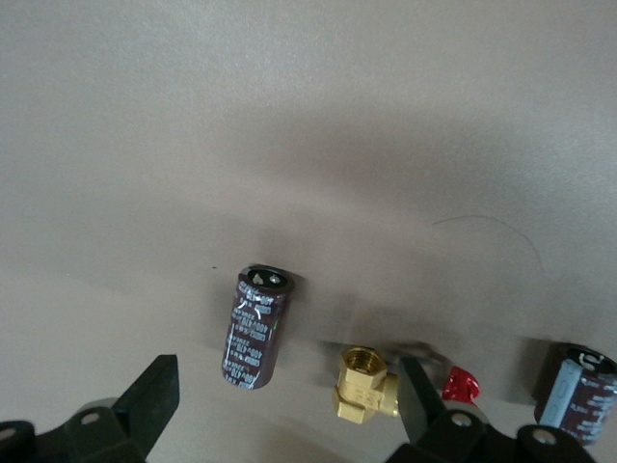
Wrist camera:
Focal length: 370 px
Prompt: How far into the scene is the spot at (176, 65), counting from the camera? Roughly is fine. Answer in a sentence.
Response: In camera coordinates, the spot at (176, 65) has a depth of 18 cm.

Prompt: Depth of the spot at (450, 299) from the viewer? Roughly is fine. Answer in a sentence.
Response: Seen from the camera, the spot at (450, 299) lies at a depth of 21 cm.

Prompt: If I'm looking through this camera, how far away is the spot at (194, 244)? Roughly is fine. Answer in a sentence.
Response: The photo places the spot at (194, 244) at a depth of 21 cm.

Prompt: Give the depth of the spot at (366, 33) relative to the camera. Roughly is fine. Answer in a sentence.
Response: The spot at (366, 33) has a depth from the camera of 17 cm.

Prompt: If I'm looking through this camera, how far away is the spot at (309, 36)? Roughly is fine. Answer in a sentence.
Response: The distance from the camera to the spot at (309, 36) is 17 cm.

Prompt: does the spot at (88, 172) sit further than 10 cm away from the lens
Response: Yep.

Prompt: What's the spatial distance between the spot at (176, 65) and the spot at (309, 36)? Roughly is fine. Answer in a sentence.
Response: The distance from the spot at (176, 65) to the spot at (309, 36) is 6 cm.

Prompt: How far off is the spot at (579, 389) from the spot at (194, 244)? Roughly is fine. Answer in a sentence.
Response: A straight line from the spot at (194, 244) to the spot at (579, 389) would be 22 cm long.

